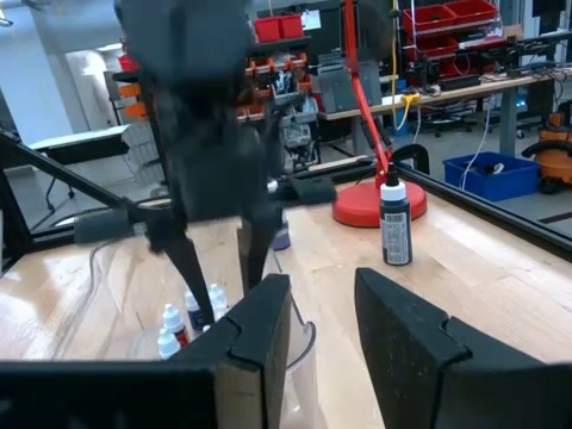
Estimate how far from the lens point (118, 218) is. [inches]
9.8 inches.
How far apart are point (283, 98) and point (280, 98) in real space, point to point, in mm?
13 millimeters.
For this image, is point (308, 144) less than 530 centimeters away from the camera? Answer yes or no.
Yes.
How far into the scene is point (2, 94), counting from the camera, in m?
3.605 meters.
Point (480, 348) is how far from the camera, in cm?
6.2 centimeters.
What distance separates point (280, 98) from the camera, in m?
2.075 meters.
